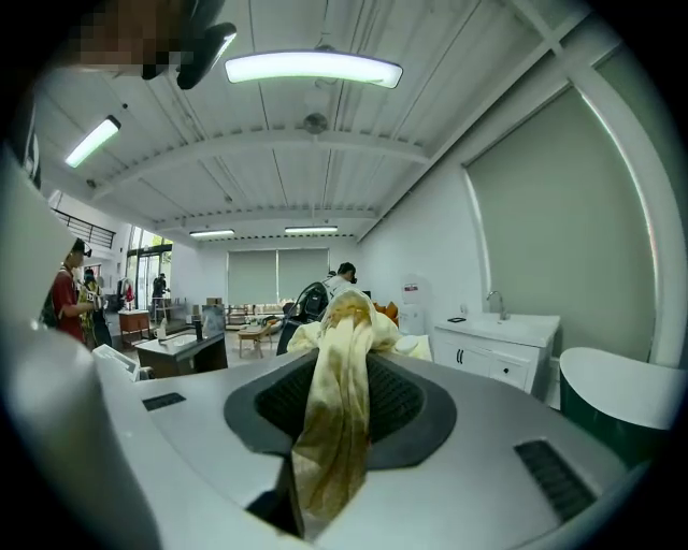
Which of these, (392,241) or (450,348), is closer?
(450,348)

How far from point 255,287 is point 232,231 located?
178.0cm

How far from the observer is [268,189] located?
2445mm

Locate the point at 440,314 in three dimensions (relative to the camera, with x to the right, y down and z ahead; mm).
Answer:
(1304, 558, 1979)

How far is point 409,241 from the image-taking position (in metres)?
2.661

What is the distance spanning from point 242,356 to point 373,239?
3929 mm

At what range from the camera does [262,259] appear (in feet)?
14.583

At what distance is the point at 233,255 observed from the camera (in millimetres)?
4298

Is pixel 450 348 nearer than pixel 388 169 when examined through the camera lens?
Yes

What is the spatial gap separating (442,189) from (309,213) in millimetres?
2481

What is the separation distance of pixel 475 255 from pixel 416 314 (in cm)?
114.5

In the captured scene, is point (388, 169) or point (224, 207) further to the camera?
point (224, 207)

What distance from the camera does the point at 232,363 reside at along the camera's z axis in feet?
6.918

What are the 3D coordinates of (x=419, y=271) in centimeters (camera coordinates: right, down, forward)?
(119.9, -2.9, 243.0)

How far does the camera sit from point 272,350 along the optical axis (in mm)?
2829

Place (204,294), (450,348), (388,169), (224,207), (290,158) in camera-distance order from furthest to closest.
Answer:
1. (204,294)
2. (224,207)
3. (388,169)
4. (290,158)
5. (450,348)

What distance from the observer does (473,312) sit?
1471mm

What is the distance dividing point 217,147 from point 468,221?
2.831 meters

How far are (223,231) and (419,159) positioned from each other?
156.10 inches

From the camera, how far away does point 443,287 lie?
1.939m

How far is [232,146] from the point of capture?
4.038 ft

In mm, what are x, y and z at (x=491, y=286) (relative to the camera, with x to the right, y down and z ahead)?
(1534, 137, 1341)

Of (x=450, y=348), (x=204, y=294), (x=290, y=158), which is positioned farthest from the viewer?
(x=204, y=294)
